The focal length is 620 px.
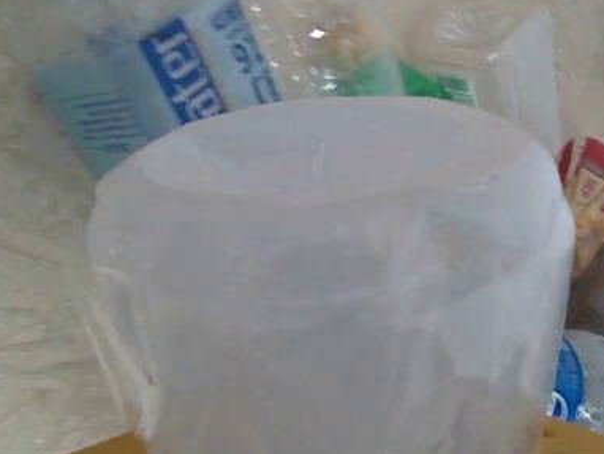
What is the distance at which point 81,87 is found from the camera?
168 millimetres

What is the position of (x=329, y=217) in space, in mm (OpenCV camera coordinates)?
(3, -1, 58)

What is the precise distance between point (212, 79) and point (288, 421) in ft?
0.45

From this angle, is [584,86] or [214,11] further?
[584,86]

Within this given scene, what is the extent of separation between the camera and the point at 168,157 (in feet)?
0.25

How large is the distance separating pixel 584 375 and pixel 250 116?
28.8 centimetres

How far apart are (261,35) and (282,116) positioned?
127 mm

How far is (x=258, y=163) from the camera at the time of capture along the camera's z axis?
0.07m

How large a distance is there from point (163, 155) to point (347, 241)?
0.03 m

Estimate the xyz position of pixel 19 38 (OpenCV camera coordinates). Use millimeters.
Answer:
(-82, -55, 182)

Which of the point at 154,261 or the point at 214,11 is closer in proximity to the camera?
the point at 154,261

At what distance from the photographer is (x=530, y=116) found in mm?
320

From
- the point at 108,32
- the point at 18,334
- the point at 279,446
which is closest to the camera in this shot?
the point at 279,446

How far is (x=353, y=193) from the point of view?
62 mm

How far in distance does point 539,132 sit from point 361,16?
16.1cm

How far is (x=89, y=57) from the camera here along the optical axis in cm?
15.8

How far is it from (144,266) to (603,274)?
0.46 meters

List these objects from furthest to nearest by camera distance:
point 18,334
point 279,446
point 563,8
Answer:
point 563,8 > point 18,334 > point 279,446

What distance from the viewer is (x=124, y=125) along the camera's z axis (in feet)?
0.56

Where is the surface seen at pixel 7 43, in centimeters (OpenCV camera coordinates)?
(-8.9, -5.6, 19.1)

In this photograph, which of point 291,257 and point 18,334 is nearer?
point 291,257

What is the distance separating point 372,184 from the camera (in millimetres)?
64

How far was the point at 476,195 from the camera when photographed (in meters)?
0.06
